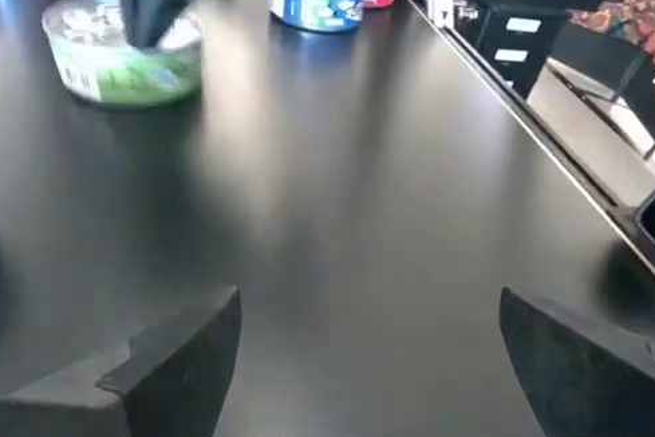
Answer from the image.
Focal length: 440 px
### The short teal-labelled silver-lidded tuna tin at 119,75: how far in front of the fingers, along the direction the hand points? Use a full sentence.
The forward distance from the fingertips along the gripper's pointing direction to the short teal-labelled silver-lidded tuna tin at 119,75 is 15cm.

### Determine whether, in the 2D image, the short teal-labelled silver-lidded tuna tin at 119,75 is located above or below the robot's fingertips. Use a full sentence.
The short teal-labelled silver-lidded tuna tin at 119,75 appears above the robot's fingertips in the 2D image.

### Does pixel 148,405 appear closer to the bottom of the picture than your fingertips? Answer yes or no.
Yes.

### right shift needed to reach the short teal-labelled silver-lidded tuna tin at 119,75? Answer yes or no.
No.

